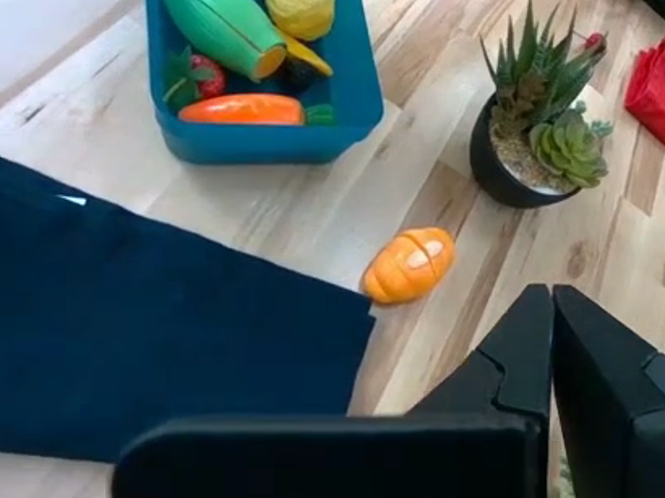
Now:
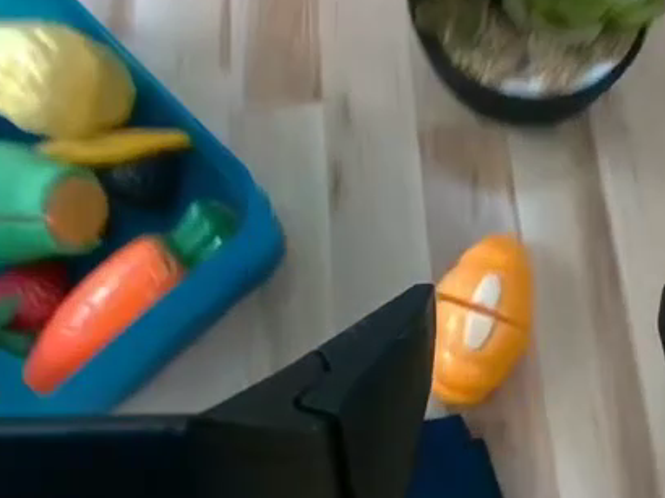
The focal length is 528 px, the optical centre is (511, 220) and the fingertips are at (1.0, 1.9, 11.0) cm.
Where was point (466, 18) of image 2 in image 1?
[508, 127]
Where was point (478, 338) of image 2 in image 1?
[415, 263]
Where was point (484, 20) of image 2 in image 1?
[515, 133]
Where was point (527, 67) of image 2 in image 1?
[519, 166]
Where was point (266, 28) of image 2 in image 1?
[398, 58]
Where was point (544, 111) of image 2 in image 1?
[509, 192]
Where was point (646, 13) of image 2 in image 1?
[582, 182]
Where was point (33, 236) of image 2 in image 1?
[249, 57]
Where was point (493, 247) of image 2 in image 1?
[445, 234]
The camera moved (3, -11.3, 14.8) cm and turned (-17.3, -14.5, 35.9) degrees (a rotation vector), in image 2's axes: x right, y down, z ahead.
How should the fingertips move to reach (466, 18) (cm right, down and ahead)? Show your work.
Same point in image 1: (508, 127)
Lens distortion: small
With the camera's turn undone = (508, 127) rotated by (17.3, 14.5, -35.9) degrees = (528, -66)
Shift in y = -66 − 18 = -84 px
Pixels from centre = -66 − 220 = -286 px
Depth = (focal length × move down − pixels from centre × move ahead) ÷ shift = (528 × (-11.3) − (-286) × 14.8) ÷ (-84) = (-5966.4 − (-4232.8)) ÷ (-84) = -1733.6 ÷ (-84) = 20.6 cm
Right of the camera = (x − centre x) × depth ÷ focal length = (466 − 511) × 20.6 ÷ 528 = -1.8 cm
Down from the camera = (y − centre y) × depth ÷ focal length = (18 − 220) × 20.6 ÷ 528 = -7.9 cm
From the fingertips = (right, down, depth) − fingertips = (-1.8, -7.9, 20.6) − (1.0, 1.9, 11.0) = (-2.8, -9.8, 9.6) cm
Is that point where the fingertips would close? no
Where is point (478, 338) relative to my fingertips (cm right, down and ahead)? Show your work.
Same point in image 1: (415, 263)
Lens distortion: small
With the camera's turn undone = (415, 263) rotated by (17.3, 14.5, -35.9) degrees = (536, 119)
Shift in y = 119 − 338 = -219 px
Pixels from centre = 119 − 220 = -101 px
Depth = (focal length × move down − pixels from centre × move ahead) ÷ shift = (528 × (-11.3) − (-101) × 14.8) ÷ (-219) = (-5966.4 − (-1494.8)) ÷ (-219) = -4471.6 ÷ (-219) = 20.4 cm
Right of the camera = (x − centre x) × depth ÷ focal length = (478 − 511) × 20.4 ÷ 528 = -1.3 cm
Down from the camera = (y − centre y) × depth ÷ focal length = (338 − 220) × 20.4 ÷ 528 = 4.6 cm
From the fingertips = (right, down, depth) − fingertips = (-1.3, 4.6, 20.4) − (1.0, 1.9, 11.0) = (-2.3, 2.7, 9.4) cm
Is that point where the fingertips would close? no
